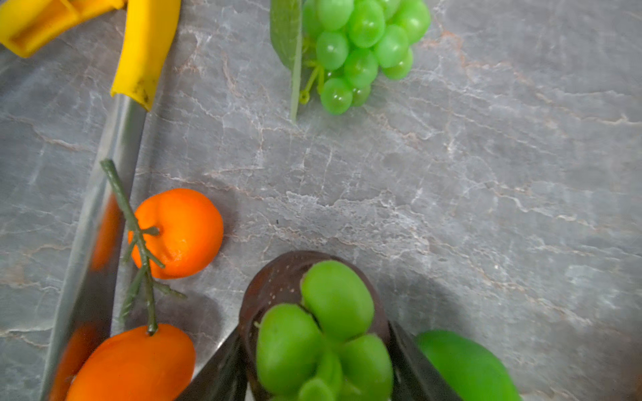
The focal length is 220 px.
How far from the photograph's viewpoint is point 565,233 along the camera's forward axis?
0.157 meters

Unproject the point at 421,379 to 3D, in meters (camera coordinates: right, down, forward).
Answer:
(0.029, 0.046, 0.063)

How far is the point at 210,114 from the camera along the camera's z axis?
0.142 m

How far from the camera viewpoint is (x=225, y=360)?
70mm

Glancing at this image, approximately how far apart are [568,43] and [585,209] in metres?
0.125

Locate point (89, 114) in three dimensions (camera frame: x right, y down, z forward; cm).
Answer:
(-13.8, -5.0, 13.5)

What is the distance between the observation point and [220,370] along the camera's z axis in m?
0.067

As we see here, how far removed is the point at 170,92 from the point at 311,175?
102mm

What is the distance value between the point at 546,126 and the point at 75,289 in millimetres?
297

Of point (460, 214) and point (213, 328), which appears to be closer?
point (213, 328)

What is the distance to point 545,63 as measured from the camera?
17.4 cm

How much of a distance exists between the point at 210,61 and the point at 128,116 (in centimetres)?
6.1

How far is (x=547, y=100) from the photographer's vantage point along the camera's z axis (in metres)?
0.170

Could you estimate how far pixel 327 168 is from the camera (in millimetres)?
145

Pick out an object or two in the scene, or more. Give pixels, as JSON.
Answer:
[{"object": "dark mangosteen", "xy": [337, 298]}]

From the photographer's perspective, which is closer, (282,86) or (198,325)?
(198,325)

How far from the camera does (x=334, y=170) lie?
14.6 centimetres

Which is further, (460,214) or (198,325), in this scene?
(460,214)
